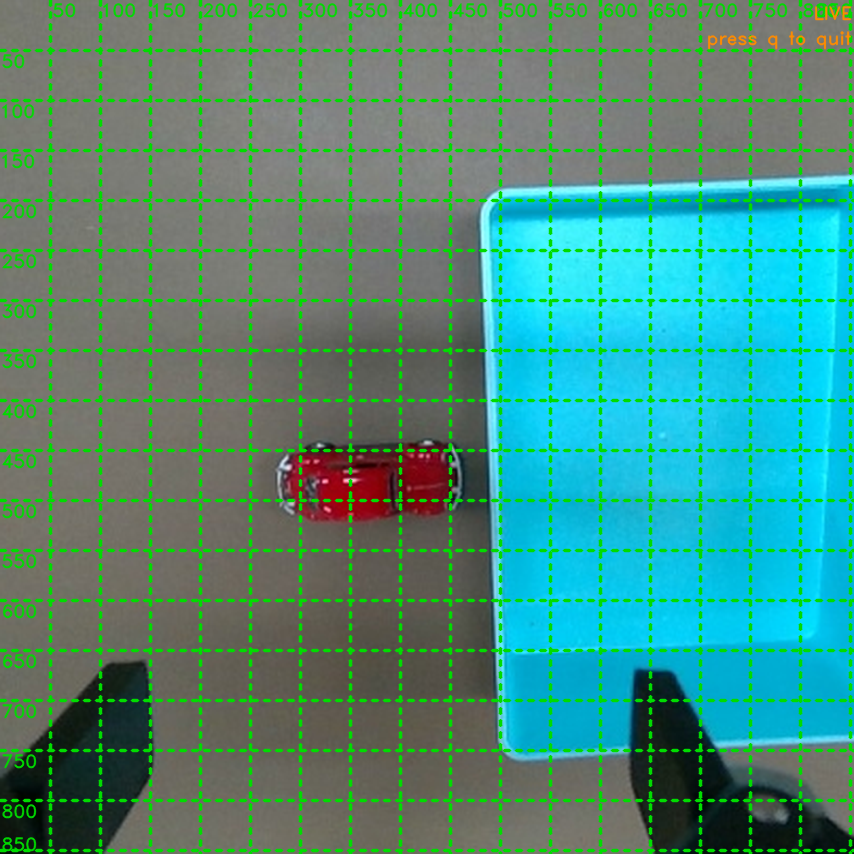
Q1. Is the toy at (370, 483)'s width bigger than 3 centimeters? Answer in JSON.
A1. {"value": true}

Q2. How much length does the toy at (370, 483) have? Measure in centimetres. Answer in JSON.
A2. {"value_cm": 11.7}

